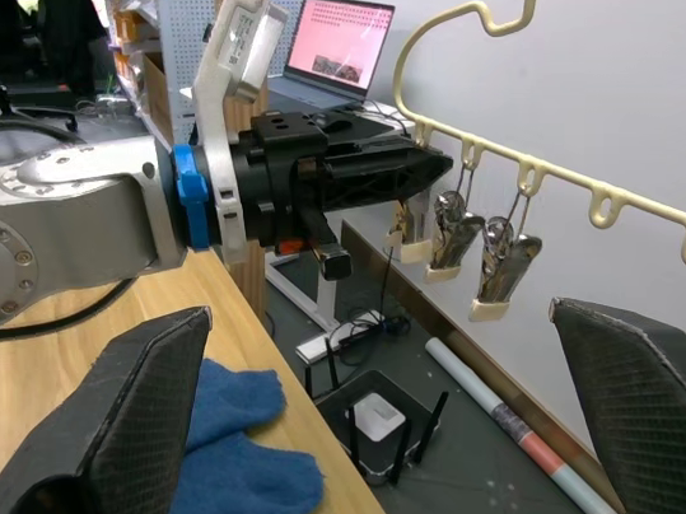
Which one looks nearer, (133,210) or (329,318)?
(133,210)

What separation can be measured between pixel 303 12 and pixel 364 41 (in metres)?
0.245

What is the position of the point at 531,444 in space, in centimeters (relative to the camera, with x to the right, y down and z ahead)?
(42.5, 42.3, 111.1)

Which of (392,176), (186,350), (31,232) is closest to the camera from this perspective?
(186,350)

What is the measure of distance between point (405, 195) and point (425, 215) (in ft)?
0.071

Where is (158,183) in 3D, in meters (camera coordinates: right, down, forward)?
(-0.075, -0.030, 0.202)

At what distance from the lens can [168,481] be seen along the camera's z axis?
0.259 feet

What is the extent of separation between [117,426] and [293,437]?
334mm

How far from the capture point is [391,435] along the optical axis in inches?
42.86

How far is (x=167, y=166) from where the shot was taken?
0.214 metres

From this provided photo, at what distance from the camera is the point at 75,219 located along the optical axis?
0.187m

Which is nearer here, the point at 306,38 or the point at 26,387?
the point at 26,387

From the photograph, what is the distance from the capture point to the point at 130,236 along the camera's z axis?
20.5 centimetres

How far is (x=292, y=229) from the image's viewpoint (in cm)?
23.2

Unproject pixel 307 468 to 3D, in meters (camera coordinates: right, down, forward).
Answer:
(-0.025, 0.148, 0.346)

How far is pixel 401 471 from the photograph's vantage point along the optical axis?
104.8 centimetres

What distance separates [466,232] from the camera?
9.68 inches

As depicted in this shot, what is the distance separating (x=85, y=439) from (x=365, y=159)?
0.198 metres

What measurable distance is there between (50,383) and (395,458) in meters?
0.742

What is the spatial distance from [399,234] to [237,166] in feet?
0.347

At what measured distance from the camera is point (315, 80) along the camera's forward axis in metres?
1.304

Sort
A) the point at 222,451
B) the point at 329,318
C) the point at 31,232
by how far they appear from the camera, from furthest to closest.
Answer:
the point at 329,318 > the point at 222,451 > the point at 31,232

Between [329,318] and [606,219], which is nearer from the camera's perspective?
[606,219]
